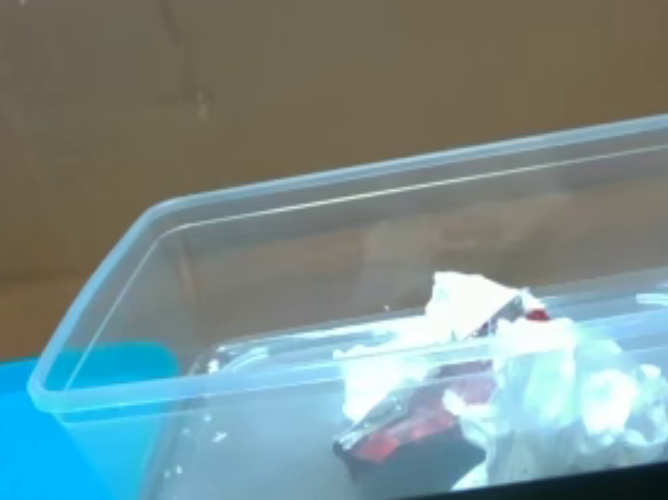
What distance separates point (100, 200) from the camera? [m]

0.646 m

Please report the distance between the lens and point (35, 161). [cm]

63.4 cm

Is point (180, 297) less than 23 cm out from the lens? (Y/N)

N

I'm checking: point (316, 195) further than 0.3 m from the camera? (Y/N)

Y

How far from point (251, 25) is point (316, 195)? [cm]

19.5 cm

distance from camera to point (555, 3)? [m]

0.550 m

